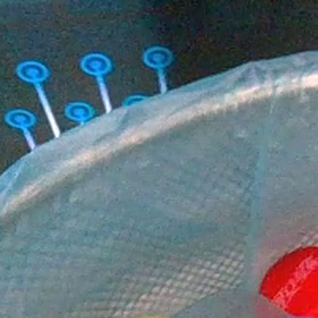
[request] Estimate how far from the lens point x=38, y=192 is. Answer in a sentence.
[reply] From the look of it, point x=38, y=192 is 5.2 in from the camera.
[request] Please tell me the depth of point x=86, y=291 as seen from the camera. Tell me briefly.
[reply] The distance between the lens and point x=86, y=291 is 6.0 in.
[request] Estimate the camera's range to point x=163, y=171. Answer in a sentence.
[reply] In this image, the depth of point x=163, y=171 is roughly 5.6 in.
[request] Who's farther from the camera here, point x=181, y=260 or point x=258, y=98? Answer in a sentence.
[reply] Of point x=181, y=260 and point x=258, y=98, the camera is farther from point x=181, y=260.
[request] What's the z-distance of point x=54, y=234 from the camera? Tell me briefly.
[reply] Point x=54, y=234 has a depth from the camera of 5.4 in.
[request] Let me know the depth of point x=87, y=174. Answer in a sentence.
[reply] From where the picture was taken, point x=87, y=174 is about 5.3 in away.
